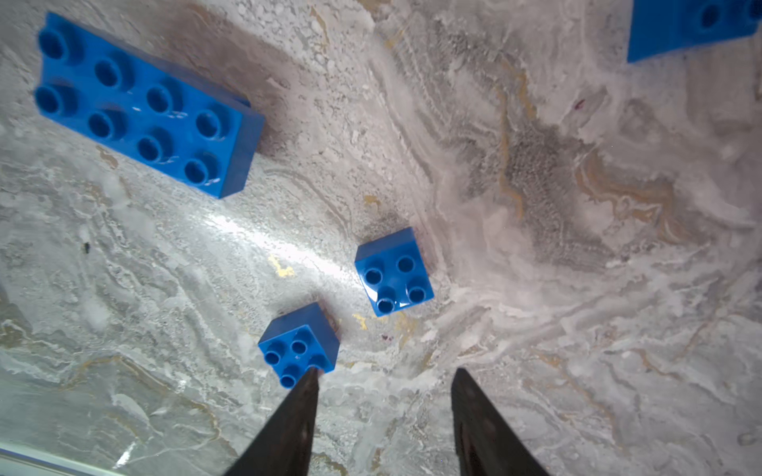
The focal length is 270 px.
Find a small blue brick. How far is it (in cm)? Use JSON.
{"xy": [390, 266], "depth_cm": 12.8}
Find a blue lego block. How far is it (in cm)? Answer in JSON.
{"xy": [154, 113], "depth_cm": 8.7}
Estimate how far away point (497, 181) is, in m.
0.136
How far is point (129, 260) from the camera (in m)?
0.151
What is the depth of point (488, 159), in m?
0.133
